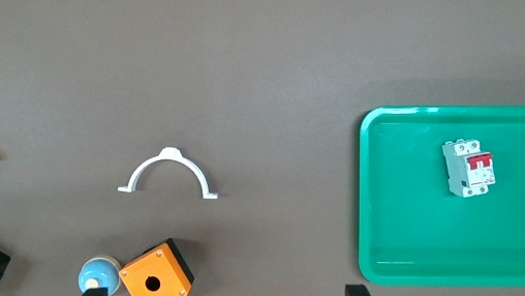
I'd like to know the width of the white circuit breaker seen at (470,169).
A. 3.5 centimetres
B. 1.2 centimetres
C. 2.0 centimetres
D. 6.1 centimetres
D
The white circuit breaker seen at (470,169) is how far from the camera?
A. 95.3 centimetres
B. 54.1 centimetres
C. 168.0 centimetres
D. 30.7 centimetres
B
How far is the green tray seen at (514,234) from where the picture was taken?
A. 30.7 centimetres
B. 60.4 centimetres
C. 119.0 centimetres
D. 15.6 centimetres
B
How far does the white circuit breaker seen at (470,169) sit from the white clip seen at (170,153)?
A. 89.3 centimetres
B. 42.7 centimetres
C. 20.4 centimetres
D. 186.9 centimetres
B
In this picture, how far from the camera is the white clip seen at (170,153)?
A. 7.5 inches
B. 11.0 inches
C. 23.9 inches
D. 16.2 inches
C
